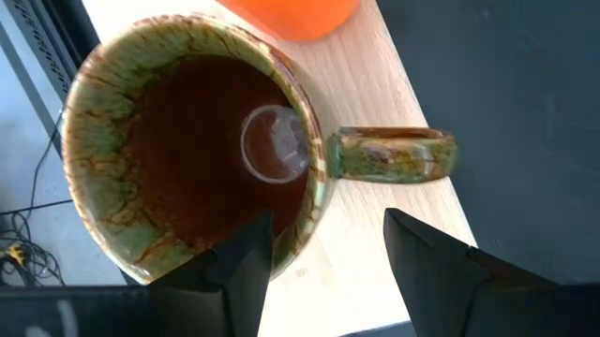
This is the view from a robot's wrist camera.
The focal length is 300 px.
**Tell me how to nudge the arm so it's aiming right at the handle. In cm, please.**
1.9 cm right, 2.7 cm up

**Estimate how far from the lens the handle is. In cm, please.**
9.6 cm

